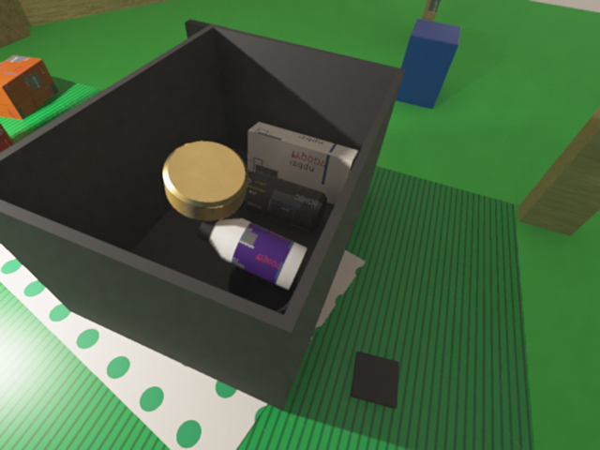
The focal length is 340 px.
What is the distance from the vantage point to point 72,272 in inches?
11.73

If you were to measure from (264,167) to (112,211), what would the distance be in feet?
0.812

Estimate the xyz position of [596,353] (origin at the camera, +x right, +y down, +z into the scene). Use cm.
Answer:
(95.9, 41.7, 108.5)

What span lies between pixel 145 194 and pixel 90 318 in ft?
0.583

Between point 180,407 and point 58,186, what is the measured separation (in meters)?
0.271

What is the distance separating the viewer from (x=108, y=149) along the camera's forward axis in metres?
0.396

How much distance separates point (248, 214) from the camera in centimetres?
55.8

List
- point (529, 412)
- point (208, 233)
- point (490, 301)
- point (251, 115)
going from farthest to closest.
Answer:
point (251, 115), point (490, 301), point (529, 412), point (208, 233)

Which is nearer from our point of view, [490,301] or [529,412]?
[529,412]

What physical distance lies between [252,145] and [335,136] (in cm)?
13.9

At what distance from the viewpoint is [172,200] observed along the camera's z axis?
1.105ft

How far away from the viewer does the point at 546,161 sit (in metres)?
1.740

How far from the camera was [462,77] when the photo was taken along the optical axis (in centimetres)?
230.6

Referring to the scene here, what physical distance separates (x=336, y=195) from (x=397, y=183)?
147 millimetres

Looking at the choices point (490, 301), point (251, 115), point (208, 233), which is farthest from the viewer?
point (251, 115)

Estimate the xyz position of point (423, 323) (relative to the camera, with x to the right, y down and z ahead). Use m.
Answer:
(0.167, 0.134, 0.455)

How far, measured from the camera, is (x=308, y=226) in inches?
19.84

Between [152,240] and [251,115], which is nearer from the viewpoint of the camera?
[152,240]

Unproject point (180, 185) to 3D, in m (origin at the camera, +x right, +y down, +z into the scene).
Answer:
(-0.117, -0.039, 0.328)

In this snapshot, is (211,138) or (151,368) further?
(211,138)

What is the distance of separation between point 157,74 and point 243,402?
41.4 centimetres

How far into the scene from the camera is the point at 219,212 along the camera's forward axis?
1.123 feet

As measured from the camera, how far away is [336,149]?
538 millimetres
